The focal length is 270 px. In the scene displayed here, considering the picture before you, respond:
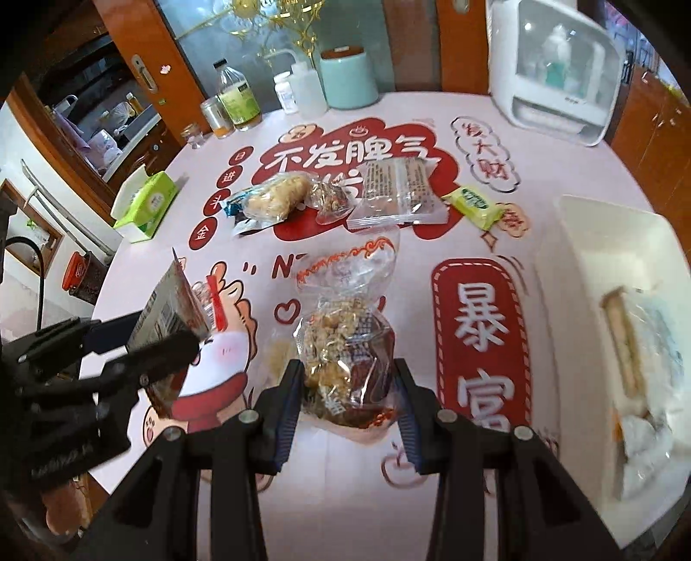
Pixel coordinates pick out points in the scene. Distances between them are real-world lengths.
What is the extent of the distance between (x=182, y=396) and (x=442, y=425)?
0.952 ft

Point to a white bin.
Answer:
[575, 242]

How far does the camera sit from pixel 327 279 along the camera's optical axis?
0.122 metres

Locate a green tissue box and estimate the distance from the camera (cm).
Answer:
[147,203], 36.2 cm

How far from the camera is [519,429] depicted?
0.062 metres

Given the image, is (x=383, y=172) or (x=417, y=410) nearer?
(x=417, y=410)

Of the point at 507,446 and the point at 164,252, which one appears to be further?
the point at 164,252

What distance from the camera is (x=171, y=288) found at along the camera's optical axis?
0.379 ft

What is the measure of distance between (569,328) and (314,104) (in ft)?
1.824

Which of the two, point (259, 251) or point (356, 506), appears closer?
point (356, 506)

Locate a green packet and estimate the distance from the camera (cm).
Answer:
[475, 205], 26.1 cm

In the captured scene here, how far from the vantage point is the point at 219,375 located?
0.820 ft

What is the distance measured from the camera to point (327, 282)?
4.77 inches

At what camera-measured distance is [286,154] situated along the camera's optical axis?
1.304 ft

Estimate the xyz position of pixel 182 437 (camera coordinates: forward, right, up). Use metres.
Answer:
(0.061, -0.050, -0.043)

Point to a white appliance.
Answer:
[557, 74]

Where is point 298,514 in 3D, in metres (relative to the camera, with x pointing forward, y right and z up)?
(0.177, -0.043, -0.198)

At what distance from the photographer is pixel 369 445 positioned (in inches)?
7.76

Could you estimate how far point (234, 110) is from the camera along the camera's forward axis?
437mm

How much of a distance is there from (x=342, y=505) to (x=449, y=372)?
0.153m

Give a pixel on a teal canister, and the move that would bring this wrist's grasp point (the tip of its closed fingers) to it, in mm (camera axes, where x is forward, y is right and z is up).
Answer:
(348, 78), offset (239, 3, 446)

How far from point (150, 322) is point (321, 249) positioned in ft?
0.675
